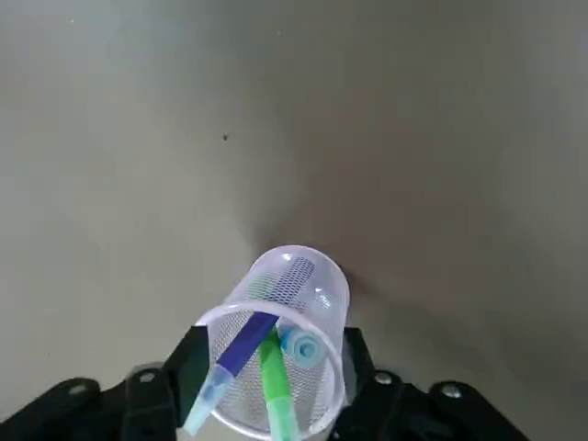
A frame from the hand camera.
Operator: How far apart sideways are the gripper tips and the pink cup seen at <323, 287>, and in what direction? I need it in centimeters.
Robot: Best guess: 2.5 centimeters right.
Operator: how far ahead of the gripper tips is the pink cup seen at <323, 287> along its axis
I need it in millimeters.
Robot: 66 millimeters forward.
